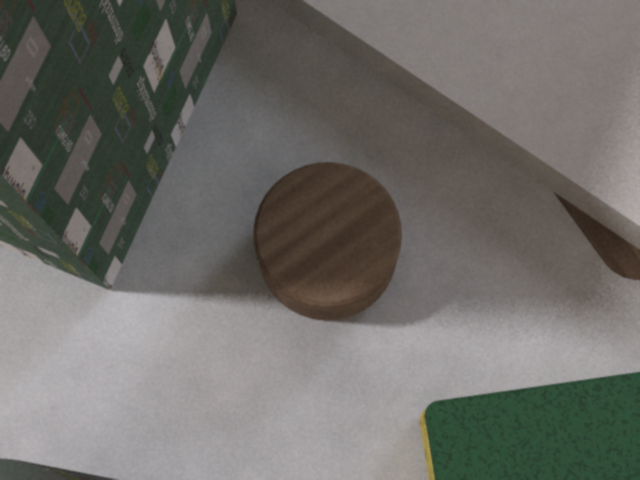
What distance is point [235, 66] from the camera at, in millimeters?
353 millimeters

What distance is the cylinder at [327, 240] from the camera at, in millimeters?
314 millimeters

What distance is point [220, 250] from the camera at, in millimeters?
339 millimeters

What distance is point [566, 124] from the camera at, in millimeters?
330 millimeters

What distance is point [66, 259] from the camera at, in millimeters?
308 millimeters

